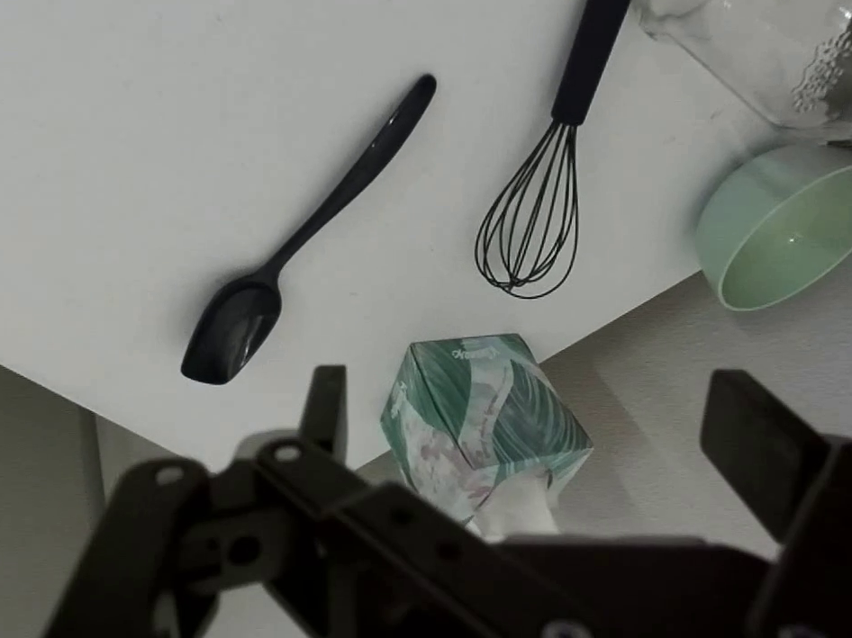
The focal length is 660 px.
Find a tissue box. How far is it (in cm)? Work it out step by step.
Pixel: (493, 414)
Endpoints: (418, 343), (510, 479)
Span in pixels = sqrt((510 - 418)**2 + (479 - 343)**2) = 164 px
Physical span ~ 13.8 cm
Distance from the camera = focal length * physical span / span in pixels = 660 * 13.8 / 164 = 55.5 cm
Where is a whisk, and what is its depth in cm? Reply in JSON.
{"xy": [571, 107], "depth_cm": 40.8}
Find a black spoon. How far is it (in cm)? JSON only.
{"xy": [322, 215], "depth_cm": 41.2}
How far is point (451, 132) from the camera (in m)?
0.415
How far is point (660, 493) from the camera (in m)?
0.748
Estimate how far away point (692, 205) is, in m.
0.561
